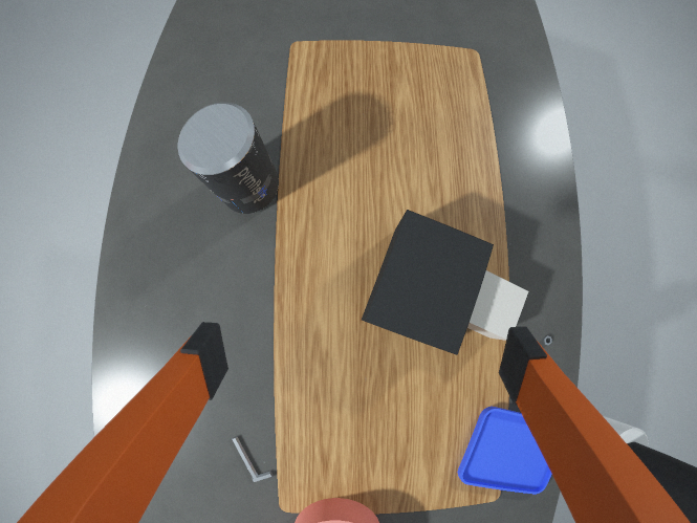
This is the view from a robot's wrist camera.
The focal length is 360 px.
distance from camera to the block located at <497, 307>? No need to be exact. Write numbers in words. twelve inches
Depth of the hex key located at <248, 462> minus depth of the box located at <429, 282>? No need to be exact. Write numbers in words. two inches
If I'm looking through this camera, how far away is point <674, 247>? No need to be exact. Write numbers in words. fifty-three inches
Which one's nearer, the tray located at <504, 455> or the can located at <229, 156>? the can
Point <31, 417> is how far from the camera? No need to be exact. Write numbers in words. forty-seven inches
